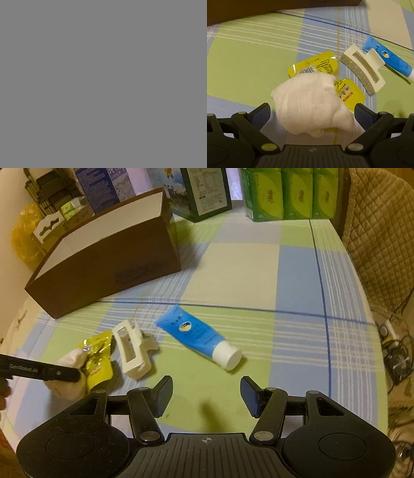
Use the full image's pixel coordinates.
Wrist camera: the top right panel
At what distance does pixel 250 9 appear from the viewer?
0.20m

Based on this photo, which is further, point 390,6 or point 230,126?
point 390,6

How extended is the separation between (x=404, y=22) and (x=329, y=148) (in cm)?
36.6

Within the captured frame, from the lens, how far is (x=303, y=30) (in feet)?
0.74

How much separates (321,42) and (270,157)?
7.95 inches

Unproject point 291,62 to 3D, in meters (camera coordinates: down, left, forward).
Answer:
(-0.032, 0.027, 0.211)

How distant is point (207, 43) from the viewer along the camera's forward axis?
18.3cm

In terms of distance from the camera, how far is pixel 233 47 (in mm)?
194

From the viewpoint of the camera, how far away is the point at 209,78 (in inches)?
6.88

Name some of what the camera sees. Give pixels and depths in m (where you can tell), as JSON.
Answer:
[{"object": "white cap", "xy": [413, 76], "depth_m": 0.221}, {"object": "crumpled white cloth", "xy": [310, 102]}]

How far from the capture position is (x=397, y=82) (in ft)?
0.78

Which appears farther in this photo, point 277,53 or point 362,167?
point 277,53

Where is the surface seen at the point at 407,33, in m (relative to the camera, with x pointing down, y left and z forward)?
(-0.116, -0.228, 0.275)

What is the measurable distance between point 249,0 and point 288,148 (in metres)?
0.21

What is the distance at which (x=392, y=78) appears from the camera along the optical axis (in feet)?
0.79

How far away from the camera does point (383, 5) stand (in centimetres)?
30.5

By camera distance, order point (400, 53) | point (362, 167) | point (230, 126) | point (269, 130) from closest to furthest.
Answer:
point (362, 167) → point (230, 126) → point (269, 130) → point (400, 53)

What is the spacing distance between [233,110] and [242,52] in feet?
0.28
